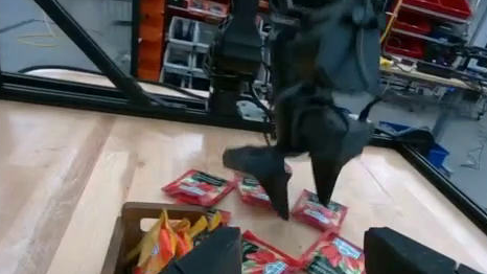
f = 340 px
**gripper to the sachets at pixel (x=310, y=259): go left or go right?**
right

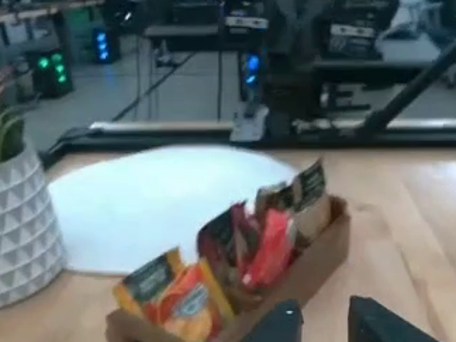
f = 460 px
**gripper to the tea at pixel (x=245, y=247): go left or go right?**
left

